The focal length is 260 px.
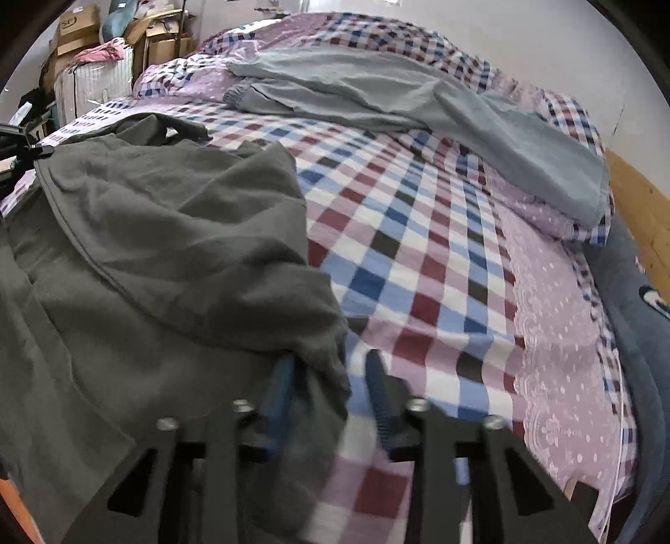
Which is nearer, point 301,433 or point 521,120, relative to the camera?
point 301,433

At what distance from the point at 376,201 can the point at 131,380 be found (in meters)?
0.261

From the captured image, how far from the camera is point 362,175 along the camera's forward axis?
0.946 feet

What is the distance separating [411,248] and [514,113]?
55.0 centimetres

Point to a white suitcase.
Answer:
(96, 87)

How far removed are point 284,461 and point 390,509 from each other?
59 mm

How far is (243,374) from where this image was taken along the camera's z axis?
114 millimetres

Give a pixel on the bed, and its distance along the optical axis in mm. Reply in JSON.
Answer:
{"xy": [418, 250], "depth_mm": 230}

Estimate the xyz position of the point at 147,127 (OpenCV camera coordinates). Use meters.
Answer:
(-0.234, -0.209, 0.215)

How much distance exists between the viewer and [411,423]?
71 millimetres

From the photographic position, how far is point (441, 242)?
9.76 inches

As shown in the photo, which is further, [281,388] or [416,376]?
[416,376]

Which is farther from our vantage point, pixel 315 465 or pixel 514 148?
pixel 514 148

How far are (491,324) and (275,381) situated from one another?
0.193m

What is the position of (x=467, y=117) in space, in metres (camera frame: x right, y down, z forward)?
(0.295, -0.374, 0.405)

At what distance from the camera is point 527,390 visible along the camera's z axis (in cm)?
15.8

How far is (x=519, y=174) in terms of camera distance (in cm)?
39.0

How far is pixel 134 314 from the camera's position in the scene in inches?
4.36

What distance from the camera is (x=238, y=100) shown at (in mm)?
395
